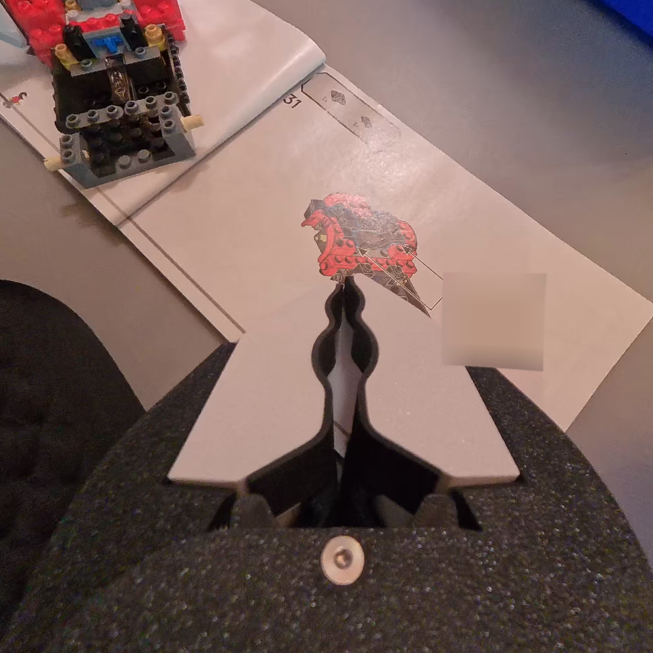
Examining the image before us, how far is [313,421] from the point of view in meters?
0.07

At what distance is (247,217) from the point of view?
158 mm

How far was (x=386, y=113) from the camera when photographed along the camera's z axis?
0.17 meters

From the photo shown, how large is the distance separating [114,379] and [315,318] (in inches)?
3.25

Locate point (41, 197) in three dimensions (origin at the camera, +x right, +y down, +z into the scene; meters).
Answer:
(-0.124, -0.057, 0.165)

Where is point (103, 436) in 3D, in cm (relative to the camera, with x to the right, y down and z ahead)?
(-7.0, 3.5, 12.3)

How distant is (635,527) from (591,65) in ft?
0.70

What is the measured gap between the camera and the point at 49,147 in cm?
16.8

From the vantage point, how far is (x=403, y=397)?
7.9cm

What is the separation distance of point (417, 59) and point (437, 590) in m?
0.22

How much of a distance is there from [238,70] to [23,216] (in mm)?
117

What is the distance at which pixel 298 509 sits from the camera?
0.419 feet

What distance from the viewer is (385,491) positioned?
74mm

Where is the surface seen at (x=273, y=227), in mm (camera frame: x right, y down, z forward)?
(-22, -43, 156)

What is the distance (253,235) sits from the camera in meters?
0.16

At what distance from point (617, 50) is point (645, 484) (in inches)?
8.33

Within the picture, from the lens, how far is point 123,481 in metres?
0.07

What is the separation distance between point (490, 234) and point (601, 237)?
0.162 ft
